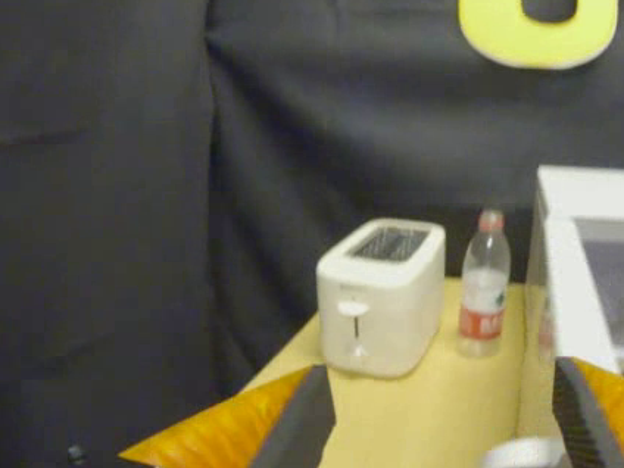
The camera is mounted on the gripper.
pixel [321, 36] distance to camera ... 0.81 m
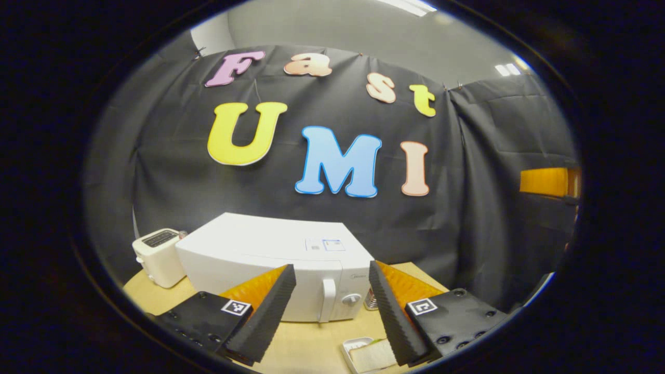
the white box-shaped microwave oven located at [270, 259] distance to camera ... 0.27 m
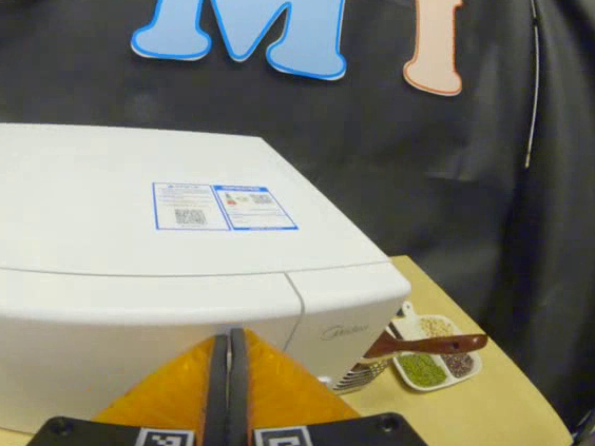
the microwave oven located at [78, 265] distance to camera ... 0.13 m
